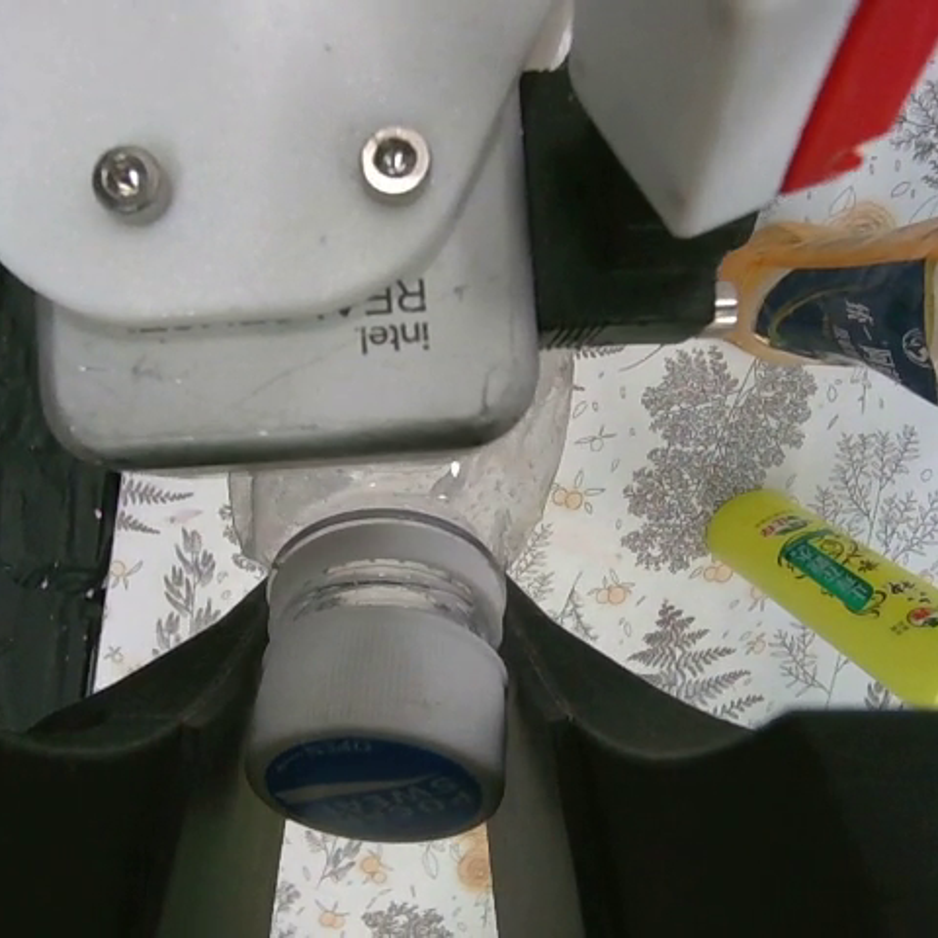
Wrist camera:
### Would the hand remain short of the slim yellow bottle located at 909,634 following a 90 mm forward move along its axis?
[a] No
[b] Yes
[a] No

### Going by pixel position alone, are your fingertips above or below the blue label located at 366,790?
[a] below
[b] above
[b] above

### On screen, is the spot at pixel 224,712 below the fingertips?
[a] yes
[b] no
[a] yes

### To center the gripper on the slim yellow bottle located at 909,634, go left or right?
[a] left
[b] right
[b] right

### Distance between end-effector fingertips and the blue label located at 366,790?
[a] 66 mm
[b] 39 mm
[a] 66 mm

